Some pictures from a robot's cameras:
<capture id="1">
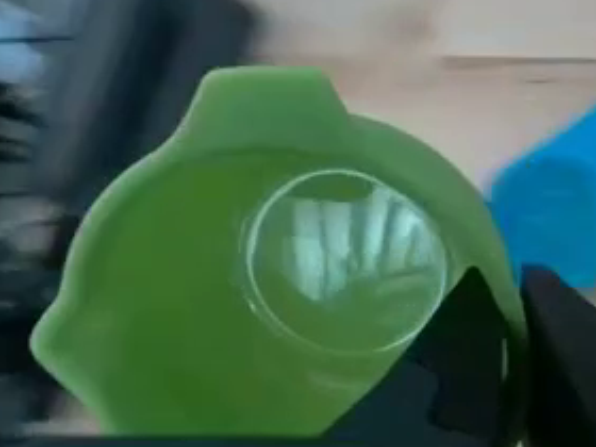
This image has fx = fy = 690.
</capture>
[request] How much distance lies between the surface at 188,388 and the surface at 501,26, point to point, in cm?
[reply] 28.9 cm
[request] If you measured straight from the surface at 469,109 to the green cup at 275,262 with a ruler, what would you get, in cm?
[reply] 25.2 cm
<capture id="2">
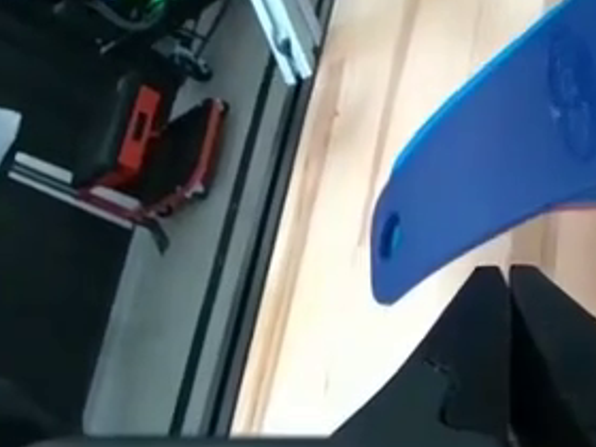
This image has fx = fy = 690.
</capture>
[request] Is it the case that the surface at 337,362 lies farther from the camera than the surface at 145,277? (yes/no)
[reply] no
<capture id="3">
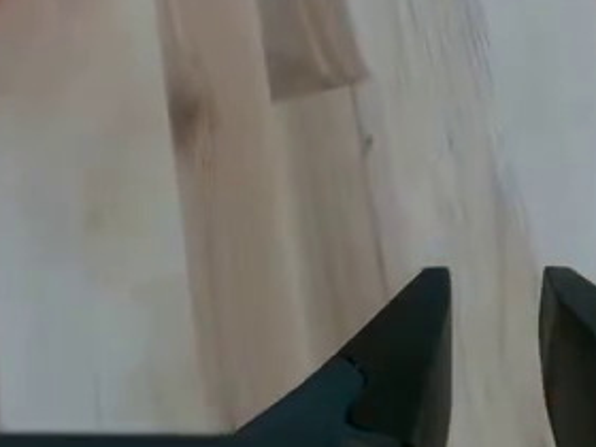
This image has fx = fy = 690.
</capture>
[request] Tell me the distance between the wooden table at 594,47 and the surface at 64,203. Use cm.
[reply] 21.8 cm
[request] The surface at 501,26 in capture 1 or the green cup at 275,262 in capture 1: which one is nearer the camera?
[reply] the green cup at 275,262 in capture 1
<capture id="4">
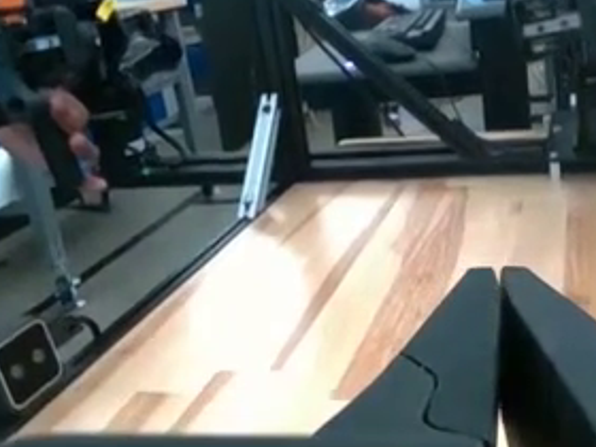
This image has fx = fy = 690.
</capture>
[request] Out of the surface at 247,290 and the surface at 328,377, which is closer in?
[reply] the surface at 328,377
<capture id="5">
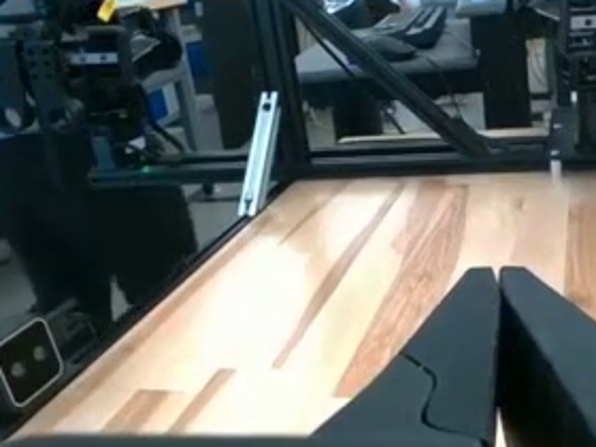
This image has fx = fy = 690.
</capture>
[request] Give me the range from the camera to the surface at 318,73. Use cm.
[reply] 113.2 cm
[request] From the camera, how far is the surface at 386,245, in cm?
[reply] 60.7 cm
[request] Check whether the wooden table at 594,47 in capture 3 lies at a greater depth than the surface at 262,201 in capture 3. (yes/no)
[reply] no
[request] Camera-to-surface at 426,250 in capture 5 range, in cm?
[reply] 58.2 cm
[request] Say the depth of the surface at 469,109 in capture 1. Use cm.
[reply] 35.5 cm
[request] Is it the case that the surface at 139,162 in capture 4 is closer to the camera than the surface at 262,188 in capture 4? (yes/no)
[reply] no
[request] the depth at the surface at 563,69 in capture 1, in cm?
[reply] 31.5 cm
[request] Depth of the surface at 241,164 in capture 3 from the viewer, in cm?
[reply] 27.8 cm
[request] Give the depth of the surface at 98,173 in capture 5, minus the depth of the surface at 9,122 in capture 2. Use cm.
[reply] -129.2 cm
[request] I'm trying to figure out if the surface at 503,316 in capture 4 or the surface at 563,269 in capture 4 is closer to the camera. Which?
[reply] the surface at 503,316 in capture 4
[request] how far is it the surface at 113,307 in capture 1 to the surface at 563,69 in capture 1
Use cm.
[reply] 26.2 cm
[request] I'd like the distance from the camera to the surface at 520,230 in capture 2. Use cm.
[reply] 19.5 cm
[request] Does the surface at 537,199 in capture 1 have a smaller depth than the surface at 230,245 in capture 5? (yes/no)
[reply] yes
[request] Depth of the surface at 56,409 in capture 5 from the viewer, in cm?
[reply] 45.8 cm
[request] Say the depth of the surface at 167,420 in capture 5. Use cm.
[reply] 42.8 cm
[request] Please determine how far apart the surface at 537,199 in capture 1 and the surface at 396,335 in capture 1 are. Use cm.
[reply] 18.8 cm
